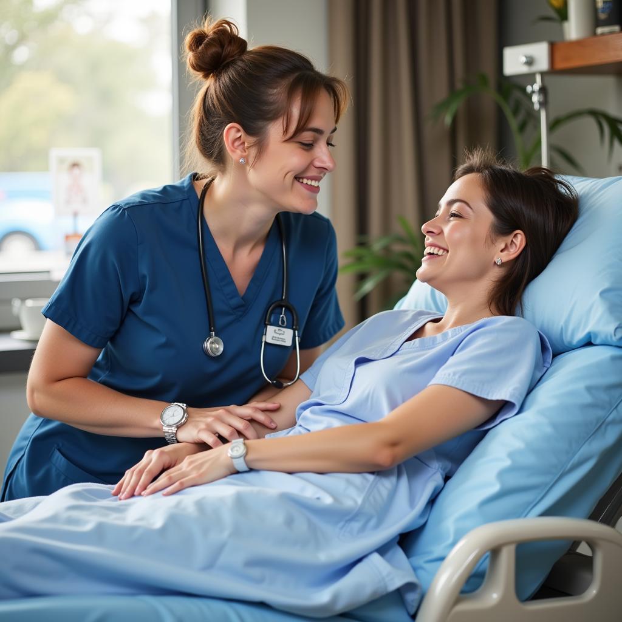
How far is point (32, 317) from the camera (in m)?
2.719
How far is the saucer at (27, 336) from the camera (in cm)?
274.4
